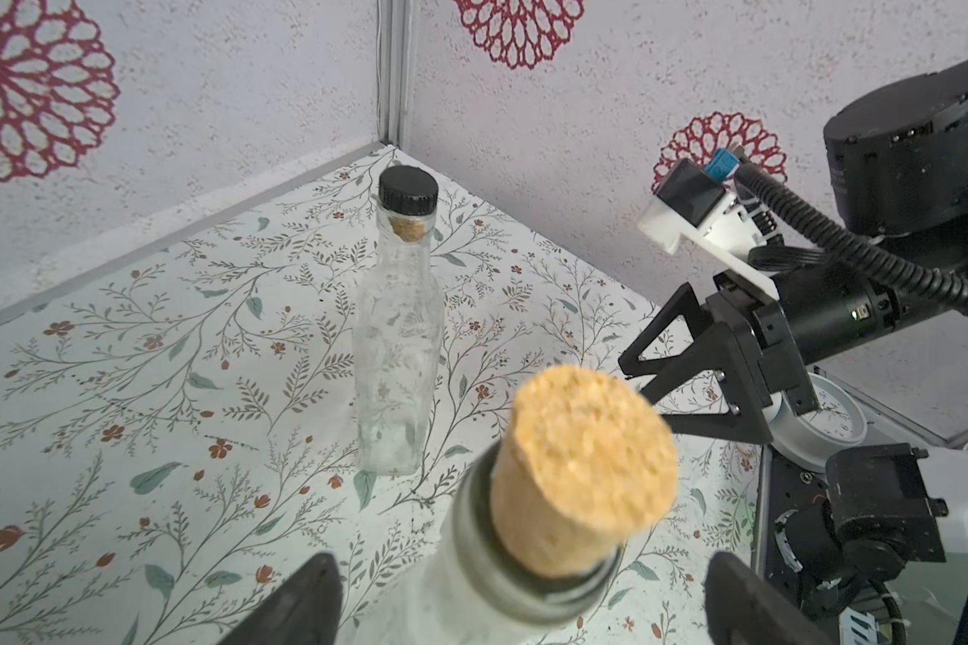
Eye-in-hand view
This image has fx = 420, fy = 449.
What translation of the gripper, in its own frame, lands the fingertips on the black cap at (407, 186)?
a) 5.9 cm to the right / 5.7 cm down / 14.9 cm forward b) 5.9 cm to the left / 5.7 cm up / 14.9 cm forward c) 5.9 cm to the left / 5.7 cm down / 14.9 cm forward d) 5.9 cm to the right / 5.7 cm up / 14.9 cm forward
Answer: b
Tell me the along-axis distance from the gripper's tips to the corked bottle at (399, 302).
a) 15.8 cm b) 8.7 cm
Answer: a
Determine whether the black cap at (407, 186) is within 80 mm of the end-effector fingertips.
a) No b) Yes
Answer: a
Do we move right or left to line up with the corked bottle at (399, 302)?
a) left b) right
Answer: a
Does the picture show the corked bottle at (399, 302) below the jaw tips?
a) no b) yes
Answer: a
